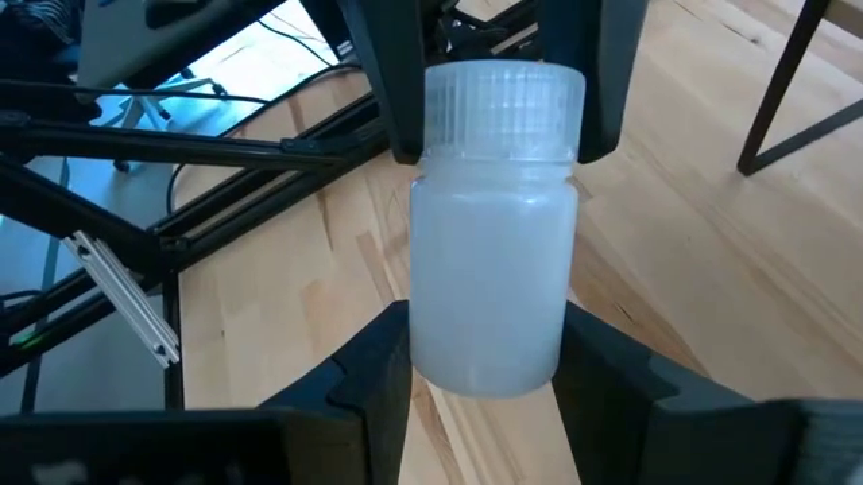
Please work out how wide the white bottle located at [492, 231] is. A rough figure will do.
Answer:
Measured across, the white bottle located at [492, 231] comes to 0.03 m.
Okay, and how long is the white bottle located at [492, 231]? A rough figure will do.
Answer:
A ruler laid along the white bottle located at [492, 231] would read about 0.06 m.
